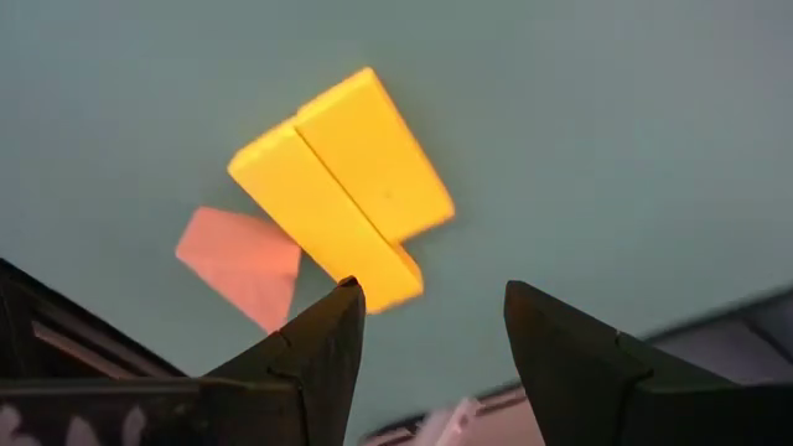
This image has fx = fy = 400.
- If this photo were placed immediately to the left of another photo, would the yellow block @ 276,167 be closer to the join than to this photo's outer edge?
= no
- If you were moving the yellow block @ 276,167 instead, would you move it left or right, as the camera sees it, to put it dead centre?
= right
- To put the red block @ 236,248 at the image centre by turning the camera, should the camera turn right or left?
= left
